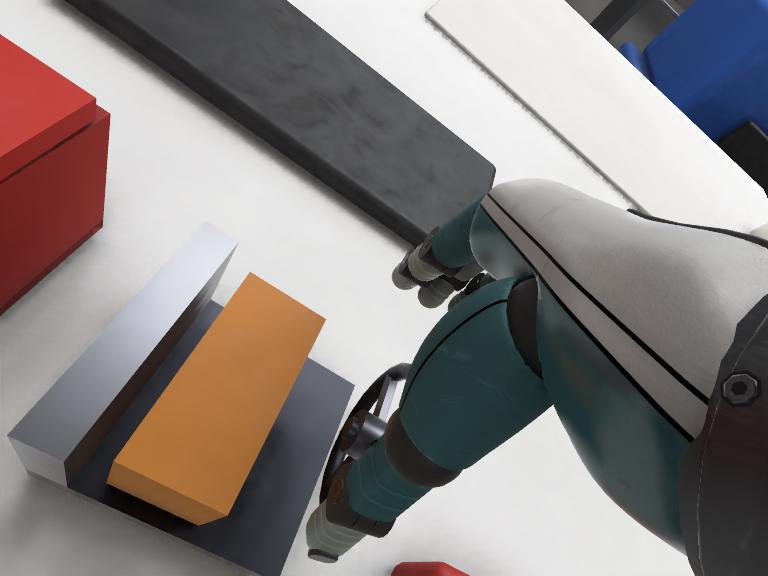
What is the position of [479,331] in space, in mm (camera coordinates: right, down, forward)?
(19, 9, 89)

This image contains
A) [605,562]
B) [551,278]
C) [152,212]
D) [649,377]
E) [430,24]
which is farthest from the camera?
[430,24]

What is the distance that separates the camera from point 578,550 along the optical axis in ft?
1.087

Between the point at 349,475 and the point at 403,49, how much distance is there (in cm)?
57.4

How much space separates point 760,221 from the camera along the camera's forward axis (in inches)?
43.88

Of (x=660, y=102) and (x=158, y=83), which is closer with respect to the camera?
(x=158, y=83)

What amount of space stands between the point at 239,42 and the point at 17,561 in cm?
37.4

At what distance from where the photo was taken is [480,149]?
1.802 feet

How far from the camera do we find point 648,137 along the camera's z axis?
3.096ft

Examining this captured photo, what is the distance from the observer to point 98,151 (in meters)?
0.200

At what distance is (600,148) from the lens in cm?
75.3

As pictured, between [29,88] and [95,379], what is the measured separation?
0.361ft

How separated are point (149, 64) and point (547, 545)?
0.469 meters

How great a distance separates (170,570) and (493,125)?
58.7cm

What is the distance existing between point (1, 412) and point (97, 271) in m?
0.083

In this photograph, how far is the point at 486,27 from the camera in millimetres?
744

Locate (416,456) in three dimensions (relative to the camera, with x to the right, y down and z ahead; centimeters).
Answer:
(0.8, 4.1, 10.6)

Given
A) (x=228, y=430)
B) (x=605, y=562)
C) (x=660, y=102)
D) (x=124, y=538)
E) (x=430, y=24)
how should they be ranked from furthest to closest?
1. (x=660, y=102)
2. (x=430, y=24)
3. (x=605, y=562)
4. (x=124, y=538)
5. (x=228, y=430)

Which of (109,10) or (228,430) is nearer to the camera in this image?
(228,430)

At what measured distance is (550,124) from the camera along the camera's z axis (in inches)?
27.17

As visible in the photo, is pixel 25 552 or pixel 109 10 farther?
pixel 109 10

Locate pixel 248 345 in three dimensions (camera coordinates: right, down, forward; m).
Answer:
(-0.060, 0.026, 0.195)

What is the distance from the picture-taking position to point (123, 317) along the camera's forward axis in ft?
0.553
